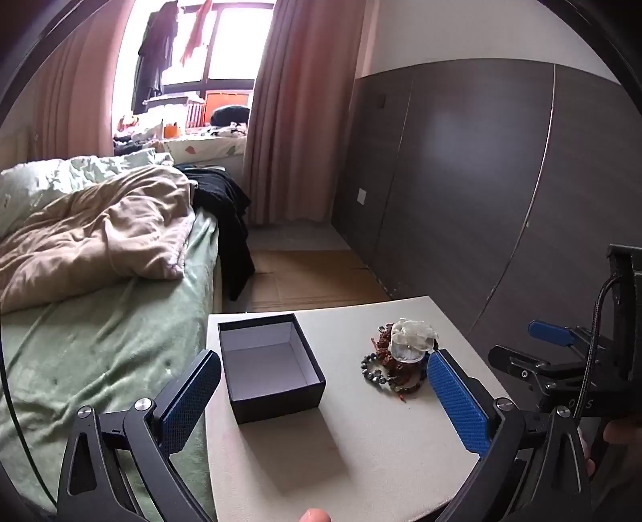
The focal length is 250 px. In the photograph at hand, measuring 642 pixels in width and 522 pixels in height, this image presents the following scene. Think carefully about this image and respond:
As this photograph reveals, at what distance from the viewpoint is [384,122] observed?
113.0 centimetres

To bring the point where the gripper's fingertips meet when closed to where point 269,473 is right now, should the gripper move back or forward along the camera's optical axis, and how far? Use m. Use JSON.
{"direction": "forward", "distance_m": 0.062}

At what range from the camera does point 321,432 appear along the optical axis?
0.246 meters

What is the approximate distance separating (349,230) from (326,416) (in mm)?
1471

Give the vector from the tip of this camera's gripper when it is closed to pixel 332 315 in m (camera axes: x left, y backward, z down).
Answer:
(-0.016, -0.291, 0.027)

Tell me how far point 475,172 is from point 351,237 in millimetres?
1006

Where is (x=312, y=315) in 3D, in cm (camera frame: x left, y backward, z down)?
(1.8, -41.2, 6.2)

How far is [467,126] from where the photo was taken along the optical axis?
654mm

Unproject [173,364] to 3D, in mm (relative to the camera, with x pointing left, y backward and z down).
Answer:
(205, -280, 117)

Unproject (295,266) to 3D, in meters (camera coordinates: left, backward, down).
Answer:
(0.155, -1.368, -0.072)

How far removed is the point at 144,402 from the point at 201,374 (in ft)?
0.093

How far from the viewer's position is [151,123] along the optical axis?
1544 millimetres

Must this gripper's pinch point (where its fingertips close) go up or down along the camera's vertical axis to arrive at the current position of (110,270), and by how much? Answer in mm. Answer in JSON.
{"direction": "up", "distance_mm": 51}

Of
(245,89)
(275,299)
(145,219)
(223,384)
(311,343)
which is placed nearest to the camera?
(223,384)

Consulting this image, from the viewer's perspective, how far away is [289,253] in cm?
147.4

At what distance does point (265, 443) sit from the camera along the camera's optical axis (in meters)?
0.222

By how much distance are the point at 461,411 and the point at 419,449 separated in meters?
0.233

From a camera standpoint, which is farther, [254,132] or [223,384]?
[254,132]

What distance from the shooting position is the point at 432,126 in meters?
0.815

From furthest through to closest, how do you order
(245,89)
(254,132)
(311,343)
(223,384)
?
(245,89), (254,132), (311,343), (223,384)

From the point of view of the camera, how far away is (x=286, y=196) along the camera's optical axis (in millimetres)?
1650

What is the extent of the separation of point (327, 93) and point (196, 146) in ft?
3.065

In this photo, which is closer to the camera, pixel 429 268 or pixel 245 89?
pixel 429 268

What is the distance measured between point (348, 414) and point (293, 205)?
1601 millimetres

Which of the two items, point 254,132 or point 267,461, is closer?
point 267,461

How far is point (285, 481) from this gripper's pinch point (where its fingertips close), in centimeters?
18.6

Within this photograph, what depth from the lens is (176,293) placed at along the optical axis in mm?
400
